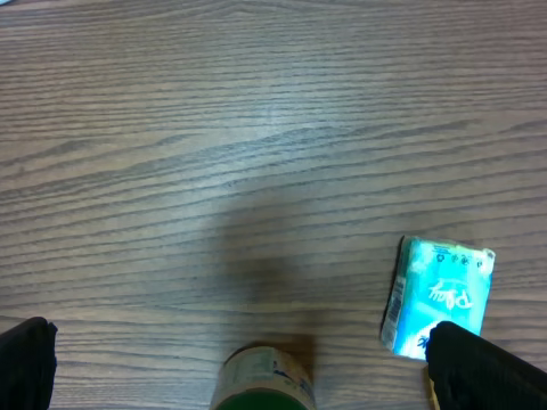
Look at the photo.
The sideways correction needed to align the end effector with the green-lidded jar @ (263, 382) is 0.6 centimetres to the right.
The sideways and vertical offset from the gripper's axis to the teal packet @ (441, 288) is 11.4 centimetres to the right and 6.8 centimetres down.
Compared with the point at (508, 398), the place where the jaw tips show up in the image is higher.
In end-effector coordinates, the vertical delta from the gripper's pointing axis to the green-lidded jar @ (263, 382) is 10.0 centimetres down.
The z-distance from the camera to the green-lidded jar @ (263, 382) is 19.9 centimetres.
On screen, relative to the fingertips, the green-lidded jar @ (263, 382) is lower.
